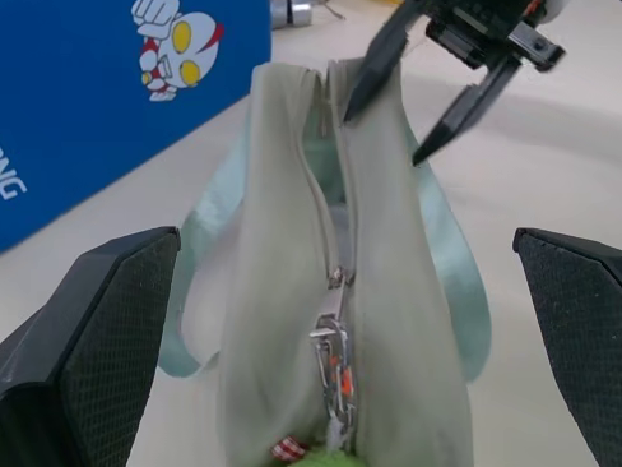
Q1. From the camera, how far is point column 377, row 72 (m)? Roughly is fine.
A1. Its depth is about 0.24 m.

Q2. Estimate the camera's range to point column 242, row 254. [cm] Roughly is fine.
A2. Maybe 18 cm.

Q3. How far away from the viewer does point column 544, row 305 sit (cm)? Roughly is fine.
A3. I'd estimate 9 cm.

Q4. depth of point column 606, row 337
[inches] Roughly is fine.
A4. Around 3 in.

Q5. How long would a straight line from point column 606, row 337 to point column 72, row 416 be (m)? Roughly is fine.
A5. Roughly 0.07 m in a straight line.

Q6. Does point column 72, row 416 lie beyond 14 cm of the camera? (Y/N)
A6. N

